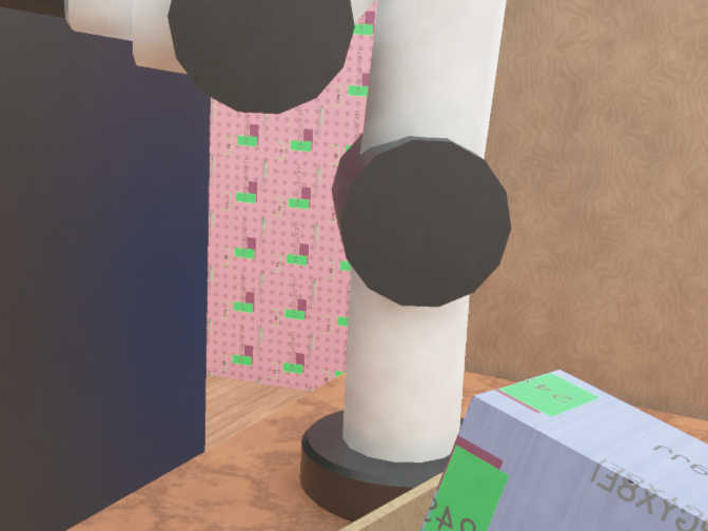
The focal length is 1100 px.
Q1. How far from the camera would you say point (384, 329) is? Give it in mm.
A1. roughly 686 millimeters

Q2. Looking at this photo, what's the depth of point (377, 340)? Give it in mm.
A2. roughly 689 millimeters

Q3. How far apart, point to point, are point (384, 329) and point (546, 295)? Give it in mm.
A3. roughly 304 millimeters

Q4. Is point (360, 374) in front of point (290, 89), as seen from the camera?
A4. no

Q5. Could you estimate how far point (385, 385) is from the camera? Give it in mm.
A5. roughly 694 millimeters

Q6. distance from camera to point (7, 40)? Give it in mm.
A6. roughly 837 millimeters

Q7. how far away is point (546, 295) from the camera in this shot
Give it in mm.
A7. roughly 951 millimeters

